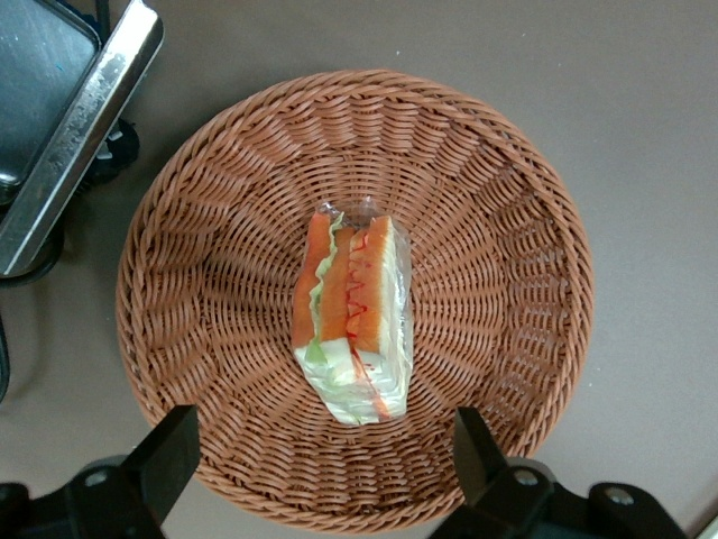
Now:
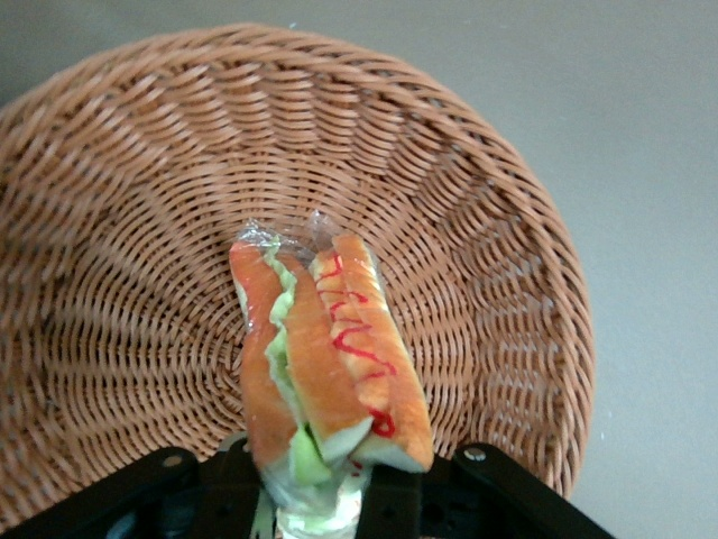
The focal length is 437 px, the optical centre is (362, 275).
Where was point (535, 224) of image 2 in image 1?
[563, 227]
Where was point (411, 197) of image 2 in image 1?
[473, 194]
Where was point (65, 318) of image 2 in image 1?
[218, 259]
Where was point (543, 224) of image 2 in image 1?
[569, 227]
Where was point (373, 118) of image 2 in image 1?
[456, 138]
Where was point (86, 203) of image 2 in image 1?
[242, 180]
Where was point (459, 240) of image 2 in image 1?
[504, 230]
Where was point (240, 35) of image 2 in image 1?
[375, 77]
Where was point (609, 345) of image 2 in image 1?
[606, 318]
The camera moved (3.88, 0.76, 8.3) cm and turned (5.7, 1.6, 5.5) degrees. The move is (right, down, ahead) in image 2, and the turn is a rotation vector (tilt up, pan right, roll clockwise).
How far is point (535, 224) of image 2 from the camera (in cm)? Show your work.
Same point in image 1: (563, 227)
Lens distortion: small
Corrected for the turn = (563, 227) rotated by (-5.7, -1.6, -5.5) degrees = (544, 253)
Parallax in y = 253 - 224 = 29 px
Pixels from centre = 253 - 275 = -22 px
Depth = (focal length * move down - pixels from centre * move ahead) / parallax = (437 * 0.76 - (-22) * 8.3) / 29 = (332.12 - (-182.6)) / 29 = 514.72 / 29 = 17.7 cm
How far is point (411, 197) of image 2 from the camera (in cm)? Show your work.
Same point in image 1: (473, 194)
Lens distortion: small
Corrected for the turn = (473, 194) rotated by (-5.7, -1.6, -5.5) degrees = (453, 229)
Parallax in x = 453 - 411 = 42 px
Pixels from centre = 453 - 362 = 91 px
Depth = (focal length * move right - pixels from centre * move ahead) / parallax = (437 * 3.88 - 91 * 8.3) / 42 = (1695.56 - 755.3) / 42 = 940.26 / 42 = 22.4 cm
